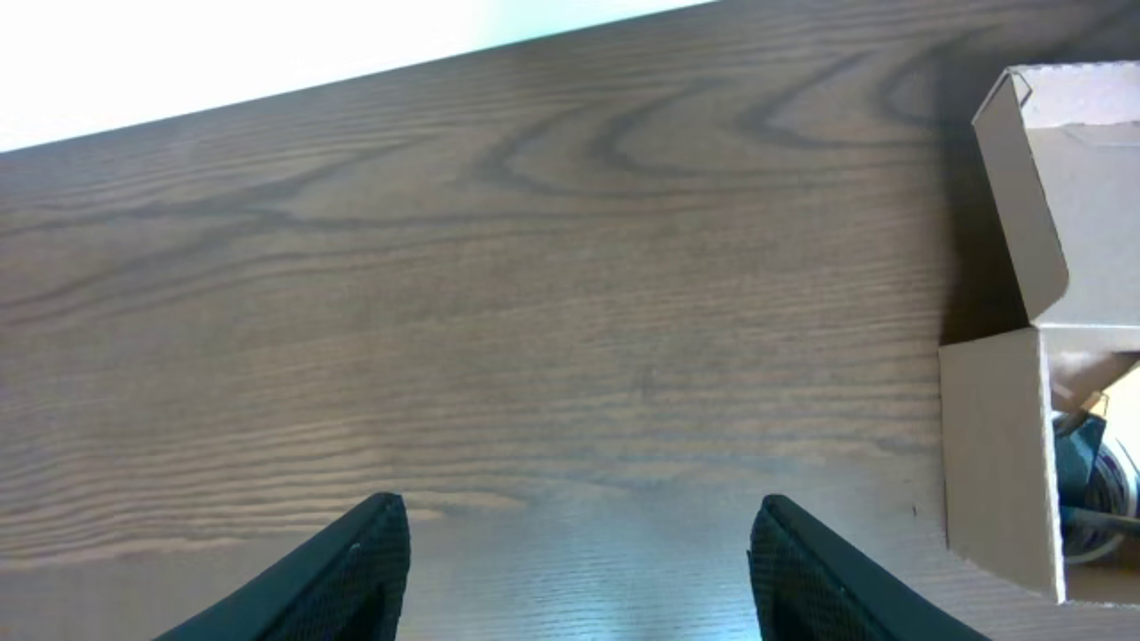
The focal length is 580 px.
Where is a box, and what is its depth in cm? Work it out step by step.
Position in the image: (1058, 116)
Edges: (1040, 66), (1040, 592)
Span in the image = 592 - 66 = 526 px
Physical span ≈ 27.2 cm
Distance = focal length * physical span / span in the image = 580 * 27.2 / 526 = 30.0 cm
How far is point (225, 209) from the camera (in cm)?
46.9
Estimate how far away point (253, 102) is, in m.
0.479
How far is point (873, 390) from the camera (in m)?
0.390
